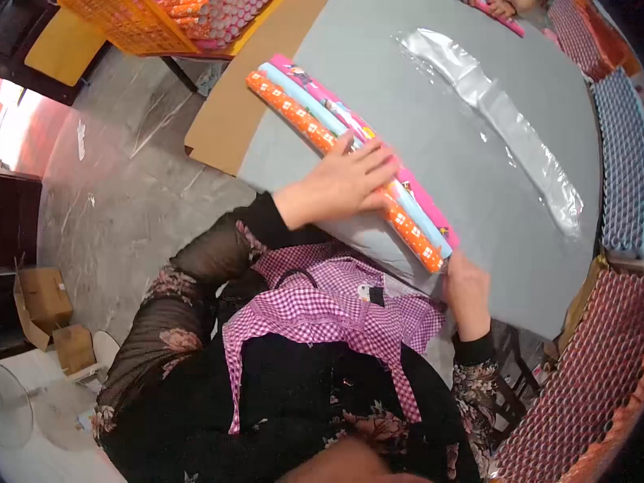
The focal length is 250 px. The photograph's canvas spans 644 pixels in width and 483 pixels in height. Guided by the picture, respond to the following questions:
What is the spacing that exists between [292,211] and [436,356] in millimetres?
838

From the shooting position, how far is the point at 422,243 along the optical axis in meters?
0.346

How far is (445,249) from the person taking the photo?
0.353 metres

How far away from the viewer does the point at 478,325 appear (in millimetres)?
301

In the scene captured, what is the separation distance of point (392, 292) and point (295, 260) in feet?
0.626

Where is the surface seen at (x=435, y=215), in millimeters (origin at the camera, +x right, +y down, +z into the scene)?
(180, -40, 363)

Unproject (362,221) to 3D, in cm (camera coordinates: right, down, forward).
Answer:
(6.5, -3.3, 39.4)

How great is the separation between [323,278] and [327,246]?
0.105 m

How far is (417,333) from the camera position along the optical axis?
427 millimetres

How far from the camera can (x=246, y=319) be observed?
0.243 metres

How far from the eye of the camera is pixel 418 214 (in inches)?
13.91

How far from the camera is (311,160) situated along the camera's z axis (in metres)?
0.384

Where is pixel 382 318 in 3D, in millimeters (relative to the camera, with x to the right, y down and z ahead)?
(80, 100, 307)

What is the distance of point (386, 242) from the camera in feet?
1.306

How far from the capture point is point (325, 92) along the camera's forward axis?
368 mm
